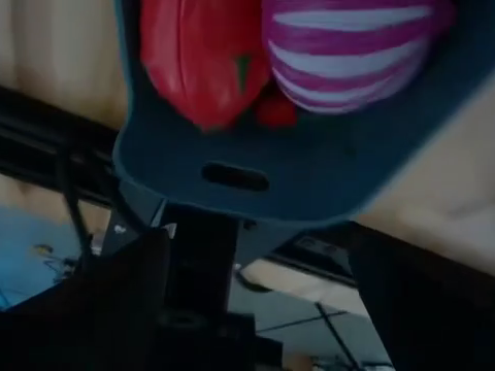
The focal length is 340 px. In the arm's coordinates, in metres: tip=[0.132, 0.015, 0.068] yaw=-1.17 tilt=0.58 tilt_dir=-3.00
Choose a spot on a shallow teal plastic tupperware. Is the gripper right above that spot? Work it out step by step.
Shallow teal plastic tupperware: pixel (328, 161)
Where the gripper would land: (276, 110)
Gap right in the picture ≈ 0.026 m
Gap up in the picture ≈ -0.013 m
Picture right, in the arm's axes = (cos(yaw), sin(yaw)) = (cos(-1.17), sin(-1.17)) = (0.390, -0.921)
Picture up, in the arm's axes = (-sin(yaw), cos(yaw)) = (0.921, 0.390)
Move = gap right × picture right + gap up × picture up = 0.026 × (0.390, -0.921) + (-0.013) × (0.921, 0.390) = (-0.002, -0.029) m
New position = tip + move = (0.132, 0.015) + (-0.002, -0.029) = (0.130, -0.014) m
Distance to move = √((-0.002)² + (-0.029)²) = 0.029 m
Lined up (within 0.02 m)? 0.029 ≥ 0.02, so no
